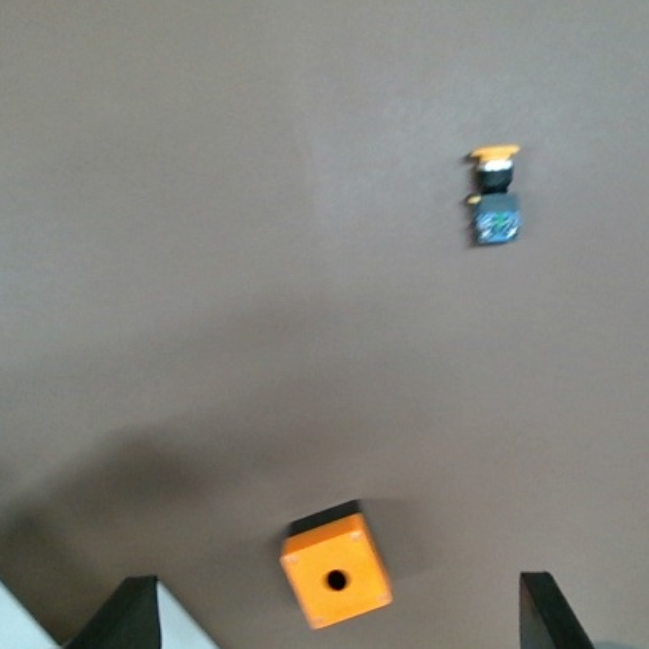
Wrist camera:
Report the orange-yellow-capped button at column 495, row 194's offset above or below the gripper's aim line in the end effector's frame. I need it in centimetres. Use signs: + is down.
-15.8
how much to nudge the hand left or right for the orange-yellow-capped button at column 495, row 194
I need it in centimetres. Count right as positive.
11.0
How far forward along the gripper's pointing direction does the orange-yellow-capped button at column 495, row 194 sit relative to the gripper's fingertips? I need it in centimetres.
36.2
